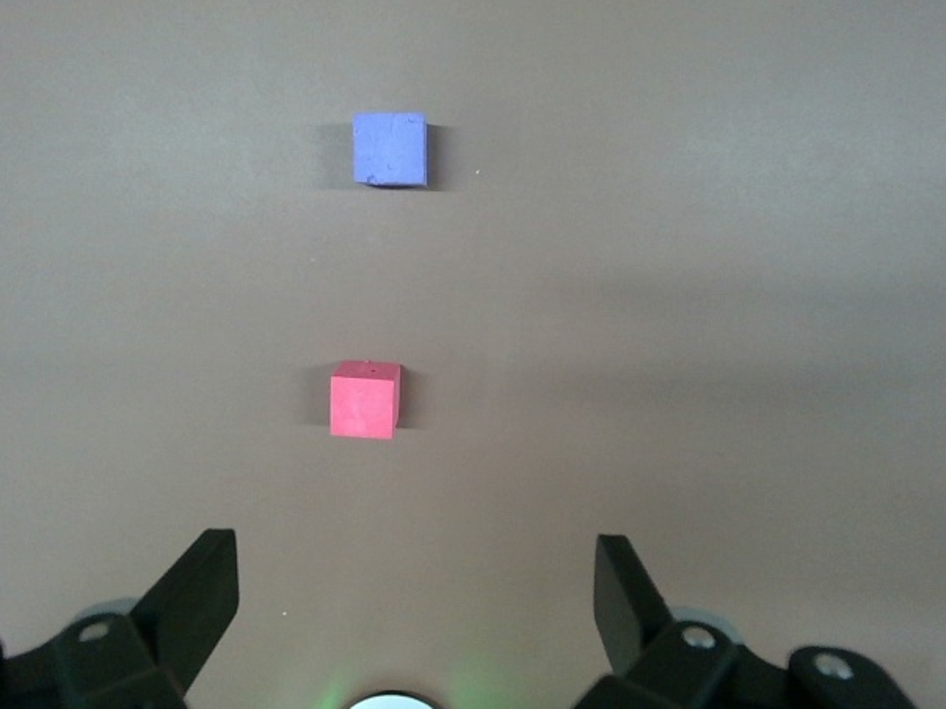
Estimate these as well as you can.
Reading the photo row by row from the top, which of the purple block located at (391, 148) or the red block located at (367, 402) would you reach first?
The purple block.
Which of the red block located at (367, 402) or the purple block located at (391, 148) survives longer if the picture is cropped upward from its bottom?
The purple block.
